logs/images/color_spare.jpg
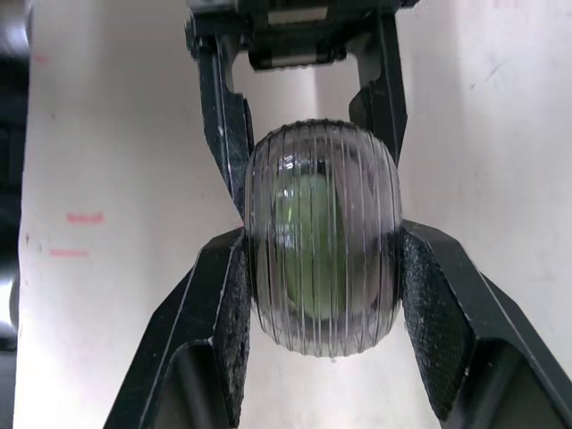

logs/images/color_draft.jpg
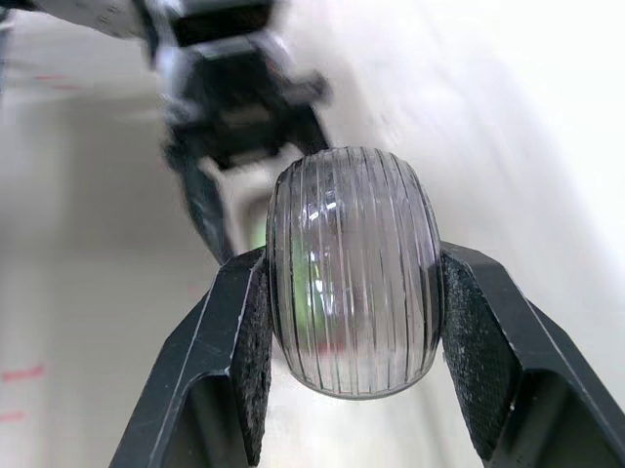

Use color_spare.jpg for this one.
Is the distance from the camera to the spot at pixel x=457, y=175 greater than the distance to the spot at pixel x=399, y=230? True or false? true
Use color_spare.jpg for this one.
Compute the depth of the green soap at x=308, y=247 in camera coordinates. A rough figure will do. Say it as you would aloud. eight centimetres
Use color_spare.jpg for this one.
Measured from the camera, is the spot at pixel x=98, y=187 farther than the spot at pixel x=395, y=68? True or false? true
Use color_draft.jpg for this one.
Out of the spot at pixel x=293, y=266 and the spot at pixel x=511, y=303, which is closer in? the spot at pixel x=511, y=303
